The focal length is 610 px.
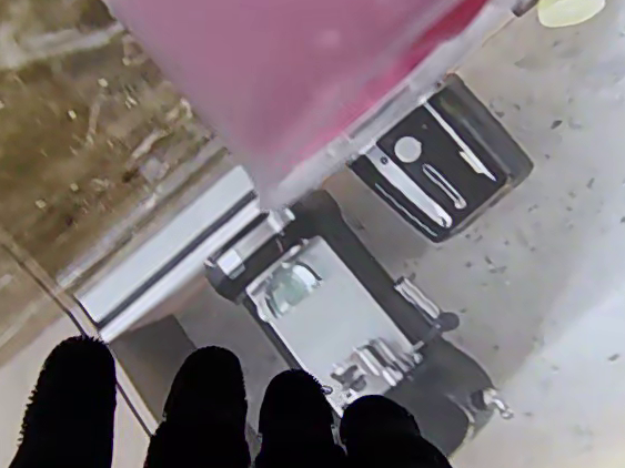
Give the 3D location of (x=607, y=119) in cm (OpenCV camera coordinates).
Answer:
(21.8, -8.5, 44.1)

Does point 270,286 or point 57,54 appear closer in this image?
point 57,54

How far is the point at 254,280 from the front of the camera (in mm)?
478

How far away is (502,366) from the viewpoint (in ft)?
1.41

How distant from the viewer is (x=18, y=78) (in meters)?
0.17

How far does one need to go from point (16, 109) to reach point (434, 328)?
13.14 inches

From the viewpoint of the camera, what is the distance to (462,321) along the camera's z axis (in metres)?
0.44

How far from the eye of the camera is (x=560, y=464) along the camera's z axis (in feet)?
1.36

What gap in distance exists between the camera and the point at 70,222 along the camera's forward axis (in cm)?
29.5

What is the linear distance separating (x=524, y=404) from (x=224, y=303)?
0.765 ft

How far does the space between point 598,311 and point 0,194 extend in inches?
14.80

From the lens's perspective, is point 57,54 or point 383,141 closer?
point 57,54

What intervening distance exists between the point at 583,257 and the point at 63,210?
0.34 metres

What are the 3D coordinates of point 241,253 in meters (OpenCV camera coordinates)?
(-0.056, 0.015, 0.482)

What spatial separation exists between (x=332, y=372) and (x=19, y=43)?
0.34 m

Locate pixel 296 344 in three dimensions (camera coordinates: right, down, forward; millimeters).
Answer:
(-12, 83, 463)

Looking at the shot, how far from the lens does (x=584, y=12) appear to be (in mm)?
461

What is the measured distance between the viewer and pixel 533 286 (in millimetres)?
433

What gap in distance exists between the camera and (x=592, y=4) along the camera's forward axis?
0.46 m

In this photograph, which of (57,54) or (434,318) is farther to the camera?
(434,318)

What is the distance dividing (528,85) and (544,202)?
94 millimetres
